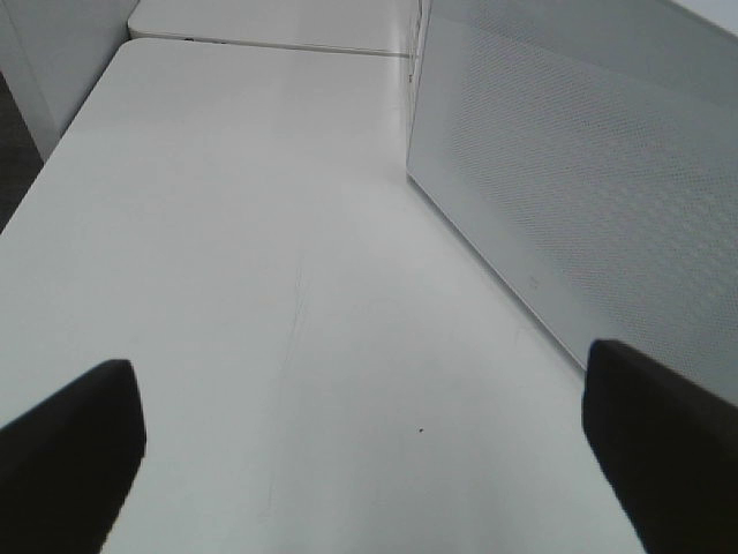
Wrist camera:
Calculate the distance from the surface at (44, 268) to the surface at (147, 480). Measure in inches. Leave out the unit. 7.8
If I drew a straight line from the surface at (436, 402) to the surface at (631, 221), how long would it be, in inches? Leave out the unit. 6.4
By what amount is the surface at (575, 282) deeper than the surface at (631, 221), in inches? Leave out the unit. 2.3
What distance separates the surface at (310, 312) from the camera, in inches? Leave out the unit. 16.5
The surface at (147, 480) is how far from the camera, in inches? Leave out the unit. 13.0
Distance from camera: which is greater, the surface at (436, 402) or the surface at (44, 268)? surface at (44, 268)
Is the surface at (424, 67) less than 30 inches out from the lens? yep
